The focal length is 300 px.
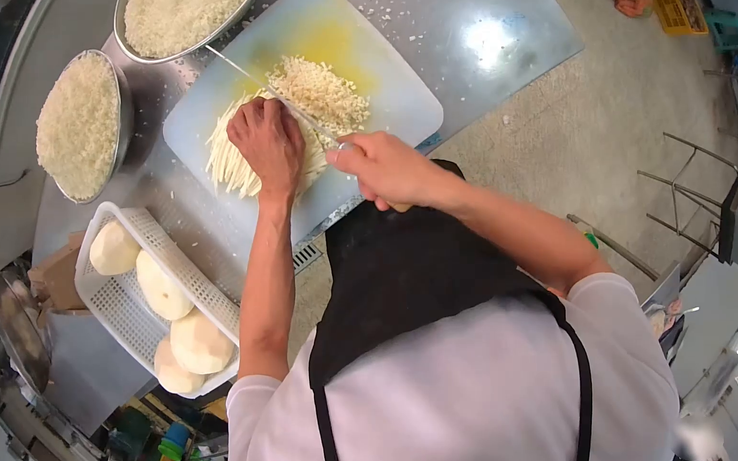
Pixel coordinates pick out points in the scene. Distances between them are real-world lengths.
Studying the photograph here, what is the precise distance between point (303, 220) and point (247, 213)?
0.125 m

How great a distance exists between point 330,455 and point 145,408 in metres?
5.134

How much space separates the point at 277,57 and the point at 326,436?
49.3 centimetres

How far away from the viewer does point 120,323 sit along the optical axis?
1.754ft

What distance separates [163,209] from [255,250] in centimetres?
31.2

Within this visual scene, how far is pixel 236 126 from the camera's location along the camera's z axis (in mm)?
369

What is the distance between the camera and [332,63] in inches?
15.89

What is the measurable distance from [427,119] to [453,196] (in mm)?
205

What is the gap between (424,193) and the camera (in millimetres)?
285

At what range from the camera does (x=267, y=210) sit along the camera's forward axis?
0.398m

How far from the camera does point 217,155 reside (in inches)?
16.92

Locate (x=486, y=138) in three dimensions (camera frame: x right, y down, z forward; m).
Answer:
(0.582, -0.466, 1.335)

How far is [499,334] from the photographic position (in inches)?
7.51

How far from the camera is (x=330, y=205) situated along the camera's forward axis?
491 millimetres

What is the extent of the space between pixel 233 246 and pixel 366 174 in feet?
1.248

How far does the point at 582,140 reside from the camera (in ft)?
4.516

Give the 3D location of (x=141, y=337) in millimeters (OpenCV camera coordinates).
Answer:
(-608, 276, 571)

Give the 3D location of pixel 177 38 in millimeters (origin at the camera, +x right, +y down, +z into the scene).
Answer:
(-288, -297, 304)
